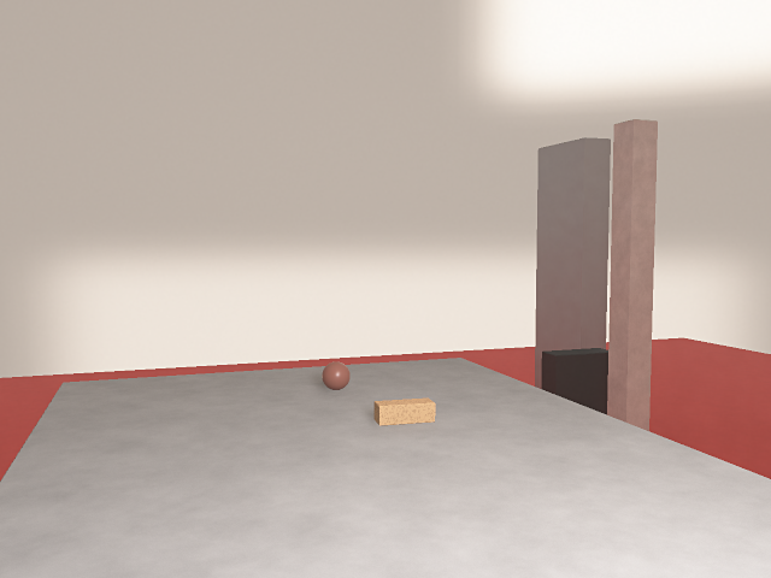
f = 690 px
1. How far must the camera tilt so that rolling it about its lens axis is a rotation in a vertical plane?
Around 4°.
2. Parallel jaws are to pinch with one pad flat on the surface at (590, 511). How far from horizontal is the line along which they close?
Around 90°.
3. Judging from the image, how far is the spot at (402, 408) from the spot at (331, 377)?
Around 200mm.
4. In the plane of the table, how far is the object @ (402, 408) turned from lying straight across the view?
Around 14°.
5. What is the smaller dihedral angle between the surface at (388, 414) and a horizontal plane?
Around 90°.
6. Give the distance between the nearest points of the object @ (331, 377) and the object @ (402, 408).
Around 162mm.
